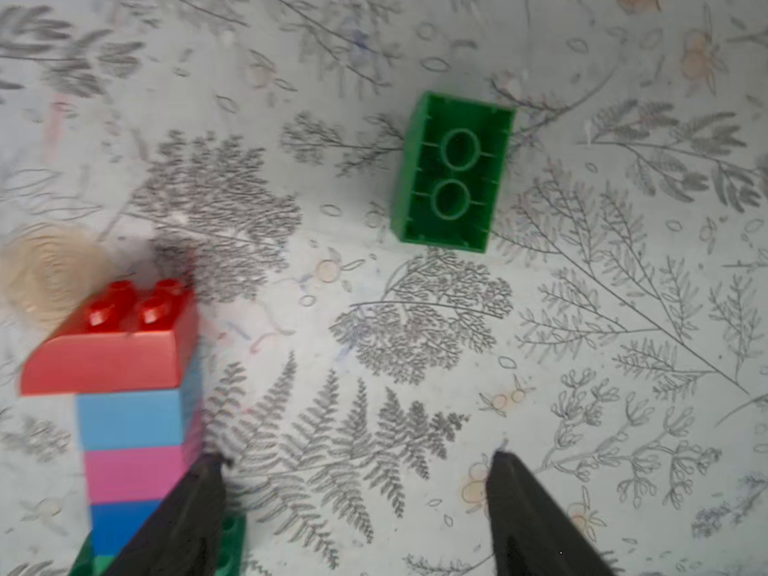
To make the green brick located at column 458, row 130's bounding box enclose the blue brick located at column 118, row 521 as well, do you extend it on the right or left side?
left

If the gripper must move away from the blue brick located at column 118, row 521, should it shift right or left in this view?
right

